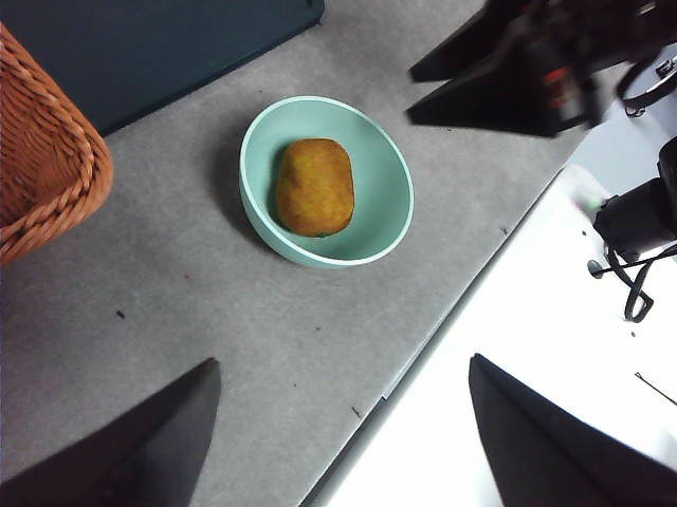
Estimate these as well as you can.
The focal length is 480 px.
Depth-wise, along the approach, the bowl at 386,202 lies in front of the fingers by 9.1 in.
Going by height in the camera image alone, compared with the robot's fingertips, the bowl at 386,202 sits higher.
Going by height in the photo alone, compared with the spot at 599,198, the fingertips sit lower.
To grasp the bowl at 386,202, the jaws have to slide right.
